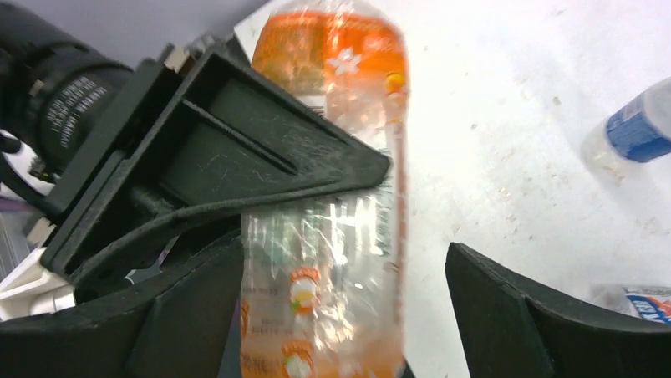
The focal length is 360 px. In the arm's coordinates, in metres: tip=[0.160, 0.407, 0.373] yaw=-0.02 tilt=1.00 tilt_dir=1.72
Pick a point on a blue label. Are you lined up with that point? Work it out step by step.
Blue label: pixel (636, 140)
Going straight down, the gripper lands at: (344, 244)
Error right in the picture ~ 0.229 m
Error up in the picture ~ 0.102 m
Picture right, in the arm's axes = (cos(yaw), sin(yaw)) = (cos(-0.02), sin(-0.02)) = (1.000, -0.020)
Picture up, in the arm's axes = (-sin(yaw), cos(yaw)) = (0.020, 1.000)
Move = error right * picture right + error up * picture up = 0.229 * (1.000, -0.020) + 0.102 * (0.020, 1.000) = (0.231, 0.097) m
Goal = tip + move = (0.160, 0.407) + (0.231, 0.097) = (0.391, 0.504) m
Distance to move = sqrt(0.231**2 + 0.097**2) = 0.251 m
Lined up (within 0.02 m)? 0.251 >= 0.02, so no
